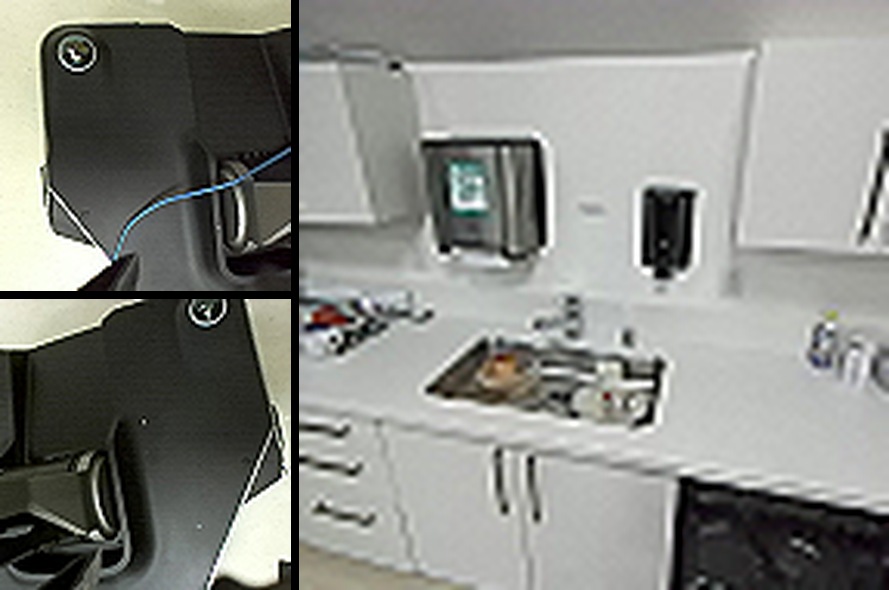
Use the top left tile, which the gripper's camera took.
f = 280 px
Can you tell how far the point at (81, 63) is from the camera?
It's roughly 42.1 centimetres from the lens.

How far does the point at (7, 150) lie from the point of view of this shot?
Roughly 67.8 centimetres.

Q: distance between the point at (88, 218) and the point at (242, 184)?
Straight line: 21.0 centimetres.

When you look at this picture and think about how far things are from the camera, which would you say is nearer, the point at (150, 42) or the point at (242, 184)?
The point at (242, 184) is nearer the lens.

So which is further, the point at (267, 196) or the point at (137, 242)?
The point at (137, 242) is farther.

